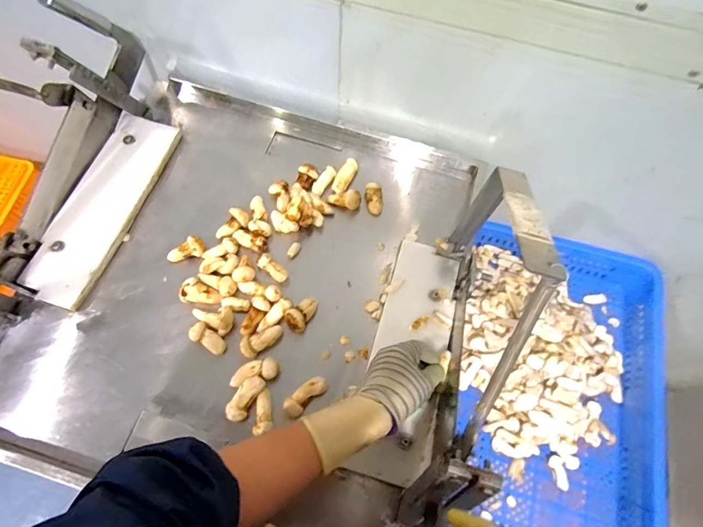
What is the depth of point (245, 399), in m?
0.469
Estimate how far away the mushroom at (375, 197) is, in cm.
60.5
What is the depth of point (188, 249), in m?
0.541
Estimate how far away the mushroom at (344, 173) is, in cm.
62.4
